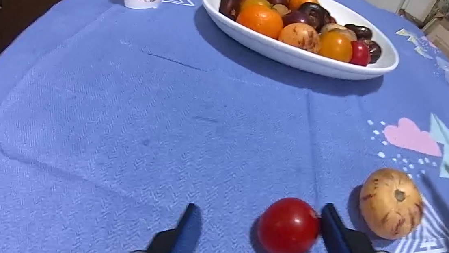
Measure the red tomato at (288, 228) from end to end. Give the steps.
True size ≈ 2.8 cm
Edges: (267, 207), (309, 249)
Apparent size = sqrt((309 - 267)^2 + (249 - 207)^2) = 59 px
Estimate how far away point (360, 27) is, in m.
0.288
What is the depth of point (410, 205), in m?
0.127
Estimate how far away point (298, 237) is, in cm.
10.4
